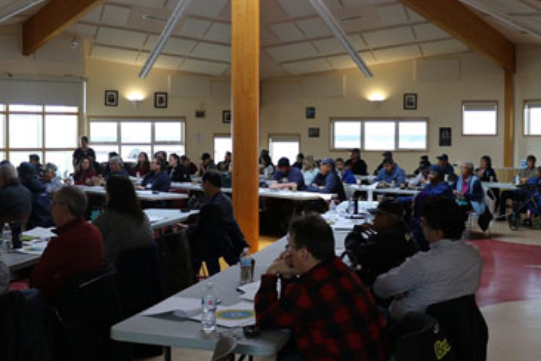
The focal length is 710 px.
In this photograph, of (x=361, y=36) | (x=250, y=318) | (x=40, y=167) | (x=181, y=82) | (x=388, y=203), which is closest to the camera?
(x=250, y=318)

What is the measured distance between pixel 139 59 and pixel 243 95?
9443mm

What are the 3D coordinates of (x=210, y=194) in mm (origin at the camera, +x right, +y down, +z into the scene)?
(-532, 124, 6316)

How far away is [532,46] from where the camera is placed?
15.3 meters

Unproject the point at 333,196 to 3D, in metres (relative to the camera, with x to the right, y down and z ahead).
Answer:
(0.82, 0.20, 9.32)

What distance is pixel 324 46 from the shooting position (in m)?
15.3

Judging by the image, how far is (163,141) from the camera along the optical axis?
18.0m

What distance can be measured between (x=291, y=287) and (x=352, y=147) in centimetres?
1471

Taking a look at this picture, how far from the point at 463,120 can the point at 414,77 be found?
1.49m

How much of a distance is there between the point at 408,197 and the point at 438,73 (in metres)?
5.87

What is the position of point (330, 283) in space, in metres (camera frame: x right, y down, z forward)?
(0.23, 0.40, 2.79)

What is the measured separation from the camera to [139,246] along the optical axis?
4.54 metres

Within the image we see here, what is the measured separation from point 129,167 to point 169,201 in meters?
4.07

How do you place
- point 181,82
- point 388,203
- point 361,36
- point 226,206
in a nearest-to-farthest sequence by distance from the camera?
point 388,203 < point 226,206 < point 361,36 < point 181,82

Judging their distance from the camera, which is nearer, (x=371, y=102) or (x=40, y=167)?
(x=40, y=167)

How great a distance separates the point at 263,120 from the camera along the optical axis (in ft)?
60.4

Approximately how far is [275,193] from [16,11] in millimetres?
4837

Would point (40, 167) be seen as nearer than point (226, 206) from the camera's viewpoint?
No

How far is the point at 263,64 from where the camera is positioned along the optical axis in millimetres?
17233

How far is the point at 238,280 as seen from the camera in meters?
3.98

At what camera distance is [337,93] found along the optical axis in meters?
17.4

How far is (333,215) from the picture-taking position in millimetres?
7125
